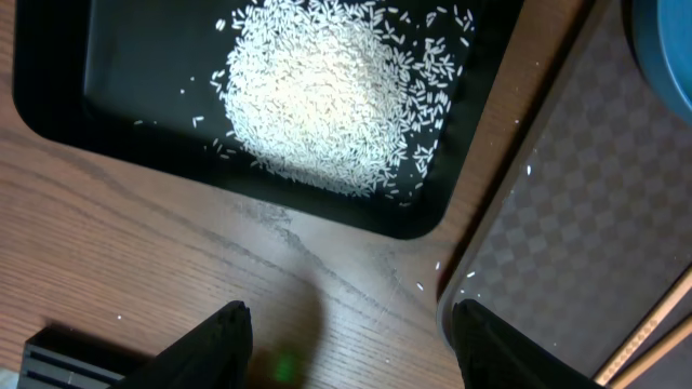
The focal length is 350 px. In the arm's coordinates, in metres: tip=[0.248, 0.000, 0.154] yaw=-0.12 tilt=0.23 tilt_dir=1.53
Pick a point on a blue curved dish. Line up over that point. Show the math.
Blue curved dish: at (674, 39)
Going straight down, the gripper lands at: (351, 191)
Error right in the picture ≈ 0.169 m
Error up in the picture ≈ 0.095 m
Picture right, in the arm's axes = (cos(yaw), sin(yaw)) = (cos(-0.12), sin(-0.12)) = (0.993, -0.120)
Picture up, in the arm's axes = (-sin(yaw), cos(yaw)) = (0.120, 0.993)
Move = error right * picture right + error up * picture up = 0.169 * (0.993, -0.120) + 0.095 * (0.120, 0.993) = (0.179, 0.074) m
Goal = tip + move = (0.248, 0.000) + (0.179, 0.074) = (0.427, 0.074) m
Length of the move = sqrt(0.179^2 + 0.074^2) = 0.194 m
Lined up already (within 0.02 m)? 0.194 >= 0.02, so no
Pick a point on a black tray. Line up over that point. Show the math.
Black tray: at (80, 91)
Going straight down, the gripper lands at: (351, 191)
Error right in the picture ≈ -0.189 m
Error up in the picture ≈ 0.068 m
Picture right, in the arm's axes = (cos(yaw), sin(yaw)) = (cos(-0.12), sin(-0.12)) = (0.993, -0.120)
Picture up, in the arm's axes = (-sin(yaw), cos(yaw)) = (0.120, 0.993)
Move = error right * picture right + error up * picture up = -0.189 * (0.993, -0.120) + 0.068 * (0.120, 0.993) = (-0.180, 0.090) m
Goal = tip + move = (0.248, 0.000) + (-0.180, 0.090) = (0.068, 0.090) m
Length of the move = sqrt((-0.180)^2 + 0.090^2) = 0.201 m
Lined up already (within 0.02 m)? 0.201 >= 0.02, so no
